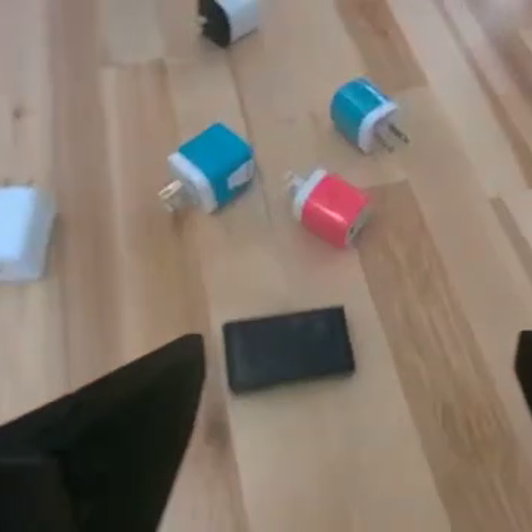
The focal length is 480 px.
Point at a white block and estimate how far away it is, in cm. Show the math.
Pixel: (0, 234)
Endpoints: (0, 186), (0, 281)
Span in pixels = 281 − 186 = 95 px
Physical span ≈ 5.2 cm
Depth = focal length × physical span / span in pixels = 480 × 5.2 / 95 = 26.3 cm
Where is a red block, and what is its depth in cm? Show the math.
Pixel: (333, 207)
Endpoints: (308, 229), (342, 177)
Span in pixels = √((342 − 308)² + (229 − 177)²) = 62 px
Physical span ≈ 3.4 cm
Depth = focal length × physical span / span in pixels = 480 × 3.4 / 62 = 26.3 cm
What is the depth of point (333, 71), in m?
0.344
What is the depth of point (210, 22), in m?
0.339
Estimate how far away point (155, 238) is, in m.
0.280
